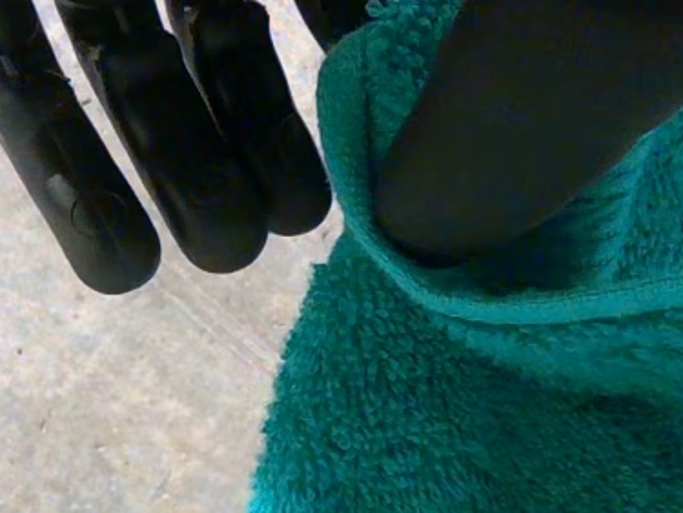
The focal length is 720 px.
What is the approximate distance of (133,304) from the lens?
652mm

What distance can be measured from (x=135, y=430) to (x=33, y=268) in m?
0.17

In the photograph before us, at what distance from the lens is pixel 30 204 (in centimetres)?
63.3

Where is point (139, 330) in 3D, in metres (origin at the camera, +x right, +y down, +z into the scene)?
(-0.187, 0.068, 0.650)

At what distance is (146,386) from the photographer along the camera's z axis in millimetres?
644

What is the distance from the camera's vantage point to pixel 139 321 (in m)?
0.65

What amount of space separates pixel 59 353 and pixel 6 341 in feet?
0.15

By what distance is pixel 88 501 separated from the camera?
0.61m

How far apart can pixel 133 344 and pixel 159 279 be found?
0.07 meters

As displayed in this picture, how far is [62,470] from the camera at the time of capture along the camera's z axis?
60.6cm

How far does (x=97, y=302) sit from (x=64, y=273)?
3.9 centimetres

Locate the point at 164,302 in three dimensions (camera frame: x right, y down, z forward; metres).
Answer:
(-0.166, 0.044, 0.662)

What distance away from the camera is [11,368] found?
605 mm

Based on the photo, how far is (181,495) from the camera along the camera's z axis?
2.097ft

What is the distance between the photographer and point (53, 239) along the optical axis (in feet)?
2.08

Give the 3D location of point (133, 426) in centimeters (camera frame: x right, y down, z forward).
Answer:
(-18.8, 15.5, 63.4)

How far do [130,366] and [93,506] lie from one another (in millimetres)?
126
